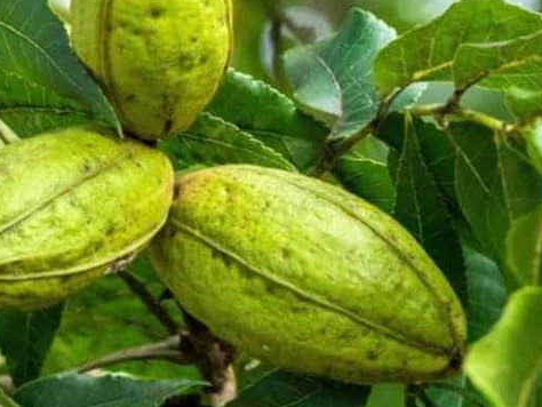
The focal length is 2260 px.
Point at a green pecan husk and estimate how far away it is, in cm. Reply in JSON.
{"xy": [49, 217], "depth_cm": 34.7}
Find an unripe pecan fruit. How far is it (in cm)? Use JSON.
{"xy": [307, 278], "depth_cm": 35.0}
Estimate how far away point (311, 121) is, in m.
0.40
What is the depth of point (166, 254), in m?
0.37
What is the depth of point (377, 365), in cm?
35.4
